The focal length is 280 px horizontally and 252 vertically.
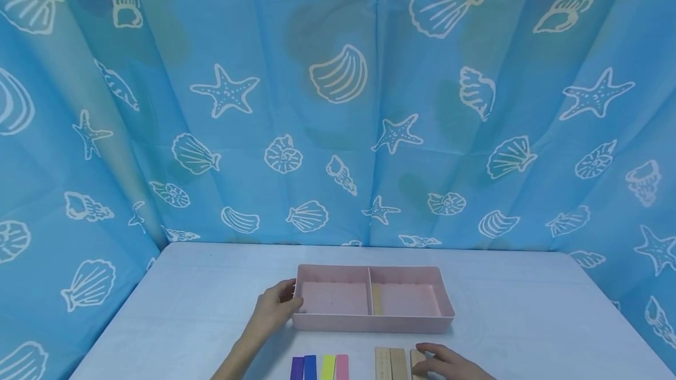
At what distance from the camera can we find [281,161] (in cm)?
55.8

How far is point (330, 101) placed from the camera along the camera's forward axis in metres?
0.474

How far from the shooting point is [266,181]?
0.588 metres

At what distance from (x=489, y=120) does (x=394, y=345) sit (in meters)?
0.460

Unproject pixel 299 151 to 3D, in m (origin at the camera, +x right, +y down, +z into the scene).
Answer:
(-0.076, -0.082, 0.554)

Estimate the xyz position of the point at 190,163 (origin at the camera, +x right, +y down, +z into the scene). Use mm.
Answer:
(-289, -57, 556)

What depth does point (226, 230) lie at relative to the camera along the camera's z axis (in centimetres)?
68.1

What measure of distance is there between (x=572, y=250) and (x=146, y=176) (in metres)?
1.023

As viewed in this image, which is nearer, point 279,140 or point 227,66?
point 227,66

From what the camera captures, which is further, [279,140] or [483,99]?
[279,140]

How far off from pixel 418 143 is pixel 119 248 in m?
0.619

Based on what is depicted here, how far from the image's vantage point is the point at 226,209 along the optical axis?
63.5 cm

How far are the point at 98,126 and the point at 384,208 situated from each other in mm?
598

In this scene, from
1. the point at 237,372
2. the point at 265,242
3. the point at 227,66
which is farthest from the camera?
the point at 265,242

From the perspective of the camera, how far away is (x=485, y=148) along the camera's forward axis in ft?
1.701

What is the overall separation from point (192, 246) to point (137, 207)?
0.157 m

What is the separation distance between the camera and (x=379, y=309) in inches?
21.49

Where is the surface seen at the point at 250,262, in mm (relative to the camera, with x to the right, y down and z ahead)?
(-208, 192, 670)

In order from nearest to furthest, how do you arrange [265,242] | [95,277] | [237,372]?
[237,372]
[95,277]
[265,242]

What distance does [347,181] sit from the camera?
0.573 m

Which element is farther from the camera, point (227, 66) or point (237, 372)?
point (227, 66)

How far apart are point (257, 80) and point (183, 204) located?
36.1cm

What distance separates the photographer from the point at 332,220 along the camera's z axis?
664 mm
